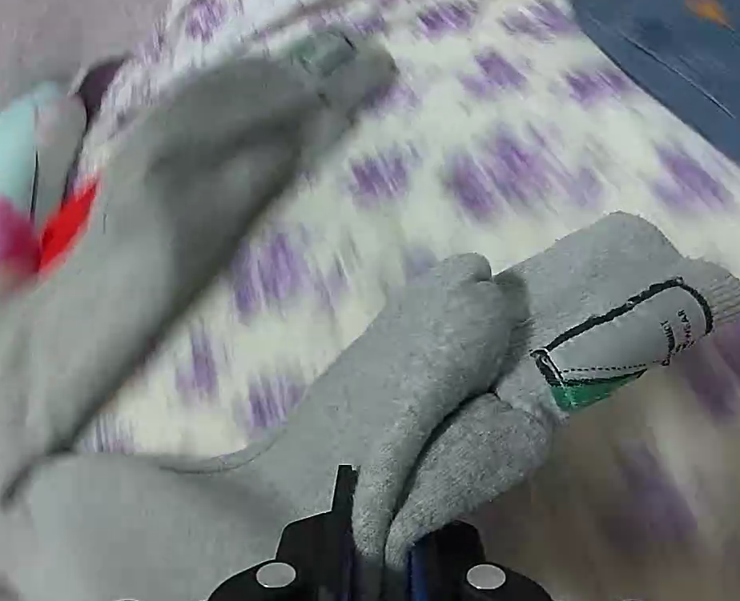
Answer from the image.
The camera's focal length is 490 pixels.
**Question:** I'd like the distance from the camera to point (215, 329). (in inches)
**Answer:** I'd estimate 11.6 in.

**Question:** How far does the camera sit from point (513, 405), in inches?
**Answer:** It's 3.8 in away.

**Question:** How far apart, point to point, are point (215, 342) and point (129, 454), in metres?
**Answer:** Just about 0.092 m.

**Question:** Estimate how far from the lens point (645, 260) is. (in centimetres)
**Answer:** Looks like 10.4 cm.

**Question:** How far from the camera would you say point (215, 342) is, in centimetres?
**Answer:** Maybe 28.9 cm.

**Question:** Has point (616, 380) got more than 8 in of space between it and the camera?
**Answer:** No.

